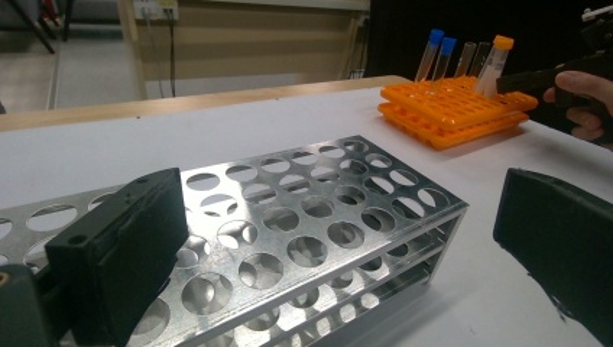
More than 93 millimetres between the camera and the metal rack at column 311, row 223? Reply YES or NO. YES
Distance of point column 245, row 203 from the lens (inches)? 6.6
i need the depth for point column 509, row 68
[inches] 42.7
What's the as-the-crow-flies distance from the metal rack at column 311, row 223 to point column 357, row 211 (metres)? 0.028
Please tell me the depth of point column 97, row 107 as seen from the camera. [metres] 0.448
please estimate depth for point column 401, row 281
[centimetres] 20.7
